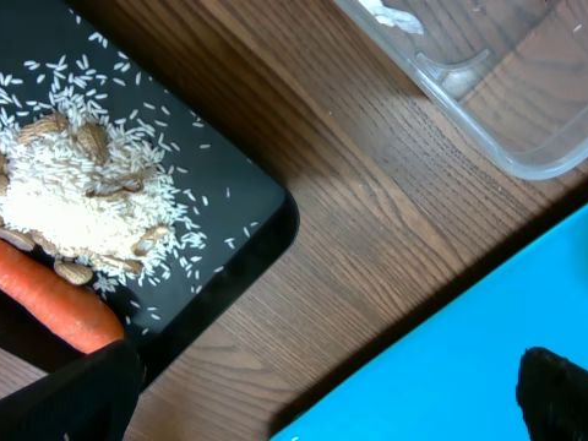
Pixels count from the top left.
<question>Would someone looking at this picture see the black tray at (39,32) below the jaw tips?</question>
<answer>no</answer>
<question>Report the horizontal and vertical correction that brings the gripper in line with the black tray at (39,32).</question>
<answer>left 5.8 inches, up 2.8 inches</answer>
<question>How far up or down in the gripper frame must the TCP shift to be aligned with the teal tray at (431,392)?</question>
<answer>down 7.2 inches</answer>
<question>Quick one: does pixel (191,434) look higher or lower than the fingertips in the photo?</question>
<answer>lower</answer>
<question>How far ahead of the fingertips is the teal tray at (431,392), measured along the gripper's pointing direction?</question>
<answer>5.8 inches</answer>
